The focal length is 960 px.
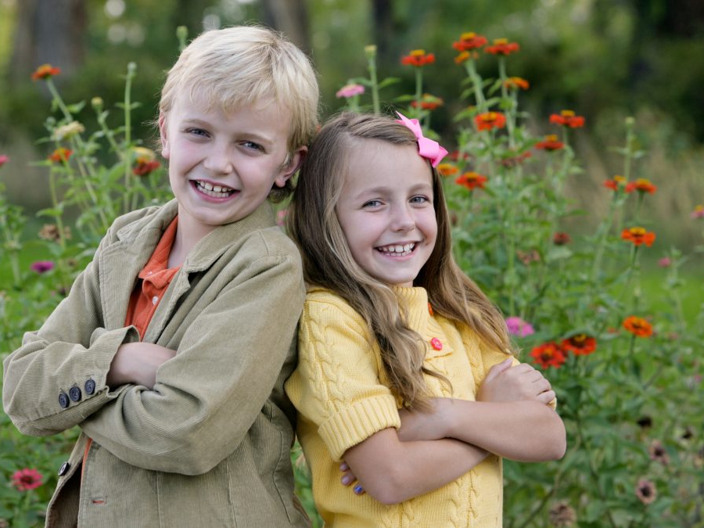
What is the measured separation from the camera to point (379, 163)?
2174 millimetres

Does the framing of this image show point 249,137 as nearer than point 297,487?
Yes

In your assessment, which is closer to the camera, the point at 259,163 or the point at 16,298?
the point at 259,163

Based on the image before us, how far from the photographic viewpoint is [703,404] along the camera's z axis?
3.43m

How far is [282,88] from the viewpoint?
6.69 feet

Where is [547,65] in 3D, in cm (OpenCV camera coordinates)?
(242, -247, 1192)

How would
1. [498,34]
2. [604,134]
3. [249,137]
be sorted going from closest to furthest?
[249,137]
[604,134]
[498,34]

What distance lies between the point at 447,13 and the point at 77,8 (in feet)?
49.1

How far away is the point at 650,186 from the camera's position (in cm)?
310

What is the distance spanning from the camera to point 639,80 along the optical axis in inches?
486

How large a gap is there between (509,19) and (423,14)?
22.0 feet

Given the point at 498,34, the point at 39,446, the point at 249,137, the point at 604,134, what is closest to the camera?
the point at 249,137

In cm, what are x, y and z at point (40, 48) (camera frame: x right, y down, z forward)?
(-432, -298, 1328)

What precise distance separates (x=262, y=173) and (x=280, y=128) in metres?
0.10

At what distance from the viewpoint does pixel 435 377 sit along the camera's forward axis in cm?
213

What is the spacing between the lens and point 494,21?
87.6 feet

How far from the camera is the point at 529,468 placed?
3088 millimetres

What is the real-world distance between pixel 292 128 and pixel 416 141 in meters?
0.30

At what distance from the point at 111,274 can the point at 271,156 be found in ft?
1.47

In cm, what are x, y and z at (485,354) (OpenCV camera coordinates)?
(33, 22, 234)

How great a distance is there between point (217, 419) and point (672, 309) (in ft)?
8.55

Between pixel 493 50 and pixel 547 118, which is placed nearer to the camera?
pixel 493 50

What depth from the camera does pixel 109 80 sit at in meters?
11.5
